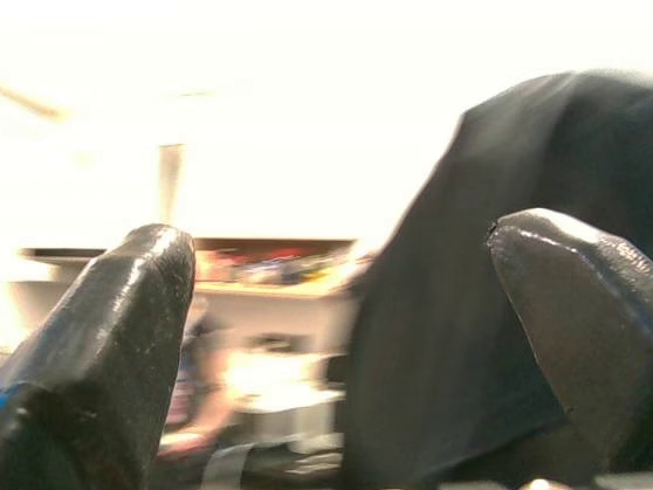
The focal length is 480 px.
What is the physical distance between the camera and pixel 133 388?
6.4 cm

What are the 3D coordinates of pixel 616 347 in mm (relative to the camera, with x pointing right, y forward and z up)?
(40, 65, -14)

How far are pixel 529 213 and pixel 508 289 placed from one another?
1.7 cm

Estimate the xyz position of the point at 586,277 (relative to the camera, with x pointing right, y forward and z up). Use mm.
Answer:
(39, 71, -5)

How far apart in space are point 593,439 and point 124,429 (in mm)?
68

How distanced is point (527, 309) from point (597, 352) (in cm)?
2.1

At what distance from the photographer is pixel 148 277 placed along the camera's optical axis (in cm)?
7.1

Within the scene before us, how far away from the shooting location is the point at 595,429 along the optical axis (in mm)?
71

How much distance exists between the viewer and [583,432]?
0.074 meters

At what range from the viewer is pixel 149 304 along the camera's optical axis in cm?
7.0

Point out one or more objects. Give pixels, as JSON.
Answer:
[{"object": "black garment", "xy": [445, 313]}]

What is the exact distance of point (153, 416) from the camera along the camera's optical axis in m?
0.071

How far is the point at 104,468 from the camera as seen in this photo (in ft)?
0.198

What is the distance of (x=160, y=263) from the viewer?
3.02 inches
